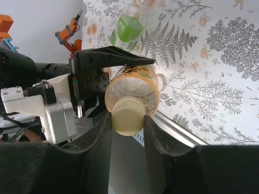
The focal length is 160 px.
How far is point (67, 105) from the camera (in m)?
0.151
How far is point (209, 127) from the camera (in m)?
0.314
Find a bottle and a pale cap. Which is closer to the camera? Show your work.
Bottle: at (131, 86), depth ≈ 17.5 cm
Pale cap: at (127, 118), depth ≈ 14.4 cm
Comparison: 14.4 < 17.5
Closer to the camera: pale cap
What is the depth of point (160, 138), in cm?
8.8
